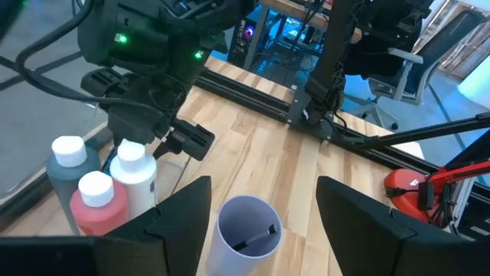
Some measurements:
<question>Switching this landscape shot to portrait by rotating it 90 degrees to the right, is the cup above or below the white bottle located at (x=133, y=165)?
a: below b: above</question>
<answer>a</answer>
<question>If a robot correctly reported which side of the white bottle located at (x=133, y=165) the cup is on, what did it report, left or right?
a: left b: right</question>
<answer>b</answer>
